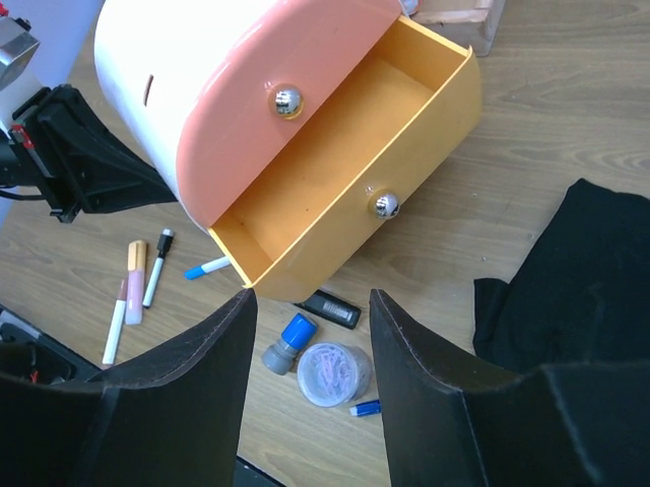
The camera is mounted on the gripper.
<question>Which way is the blue cap at (x=299, y=332) from the fingertips, left or right, and how far? [cm]</question>
<answer>2.3cm left</answer>
<question>Along the gripper's forward direction, how far do the fingertips have left to the small blue-capped pen at (x=369, y=408)? [cm]</question>
<answer>Approx. 4.6cm</answer>
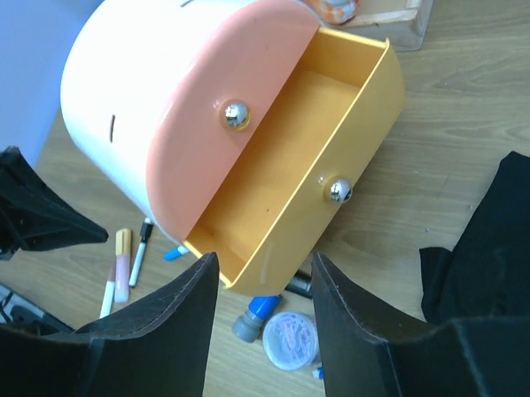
<question>Which way is the dark cloth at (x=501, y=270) from the fingertips, left or right, and how far? [cm]</question>
<answer>21.0cm right</answer>
<question>Along the gripper's forward direction, how far do the fingertips have left to the shiny knob at (x=339, y=188)? [cm]</question>
<answer>Approx. 11.2cm</answer>
